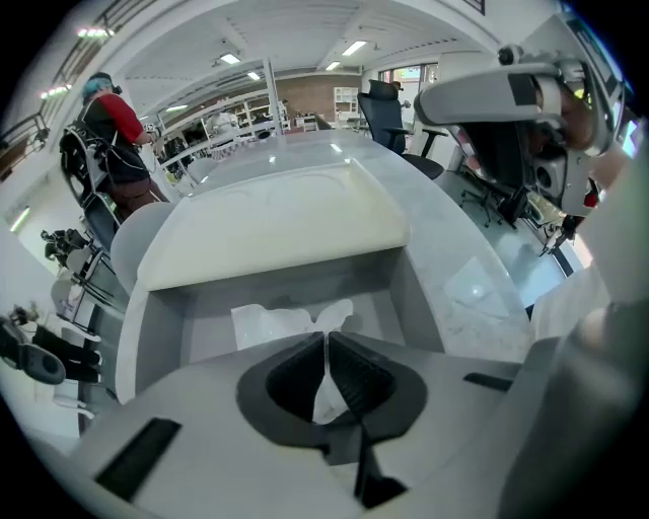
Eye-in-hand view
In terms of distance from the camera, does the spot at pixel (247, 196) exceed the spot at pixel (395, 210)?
Yes
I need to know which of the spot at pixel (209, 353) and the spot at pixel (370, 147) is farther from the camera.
The spot at pixel (370, 147)
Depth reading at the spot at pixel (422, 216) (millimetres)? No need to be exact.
230 mm
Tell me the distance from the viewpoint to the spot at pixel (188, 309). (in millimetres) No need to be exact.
148 mm
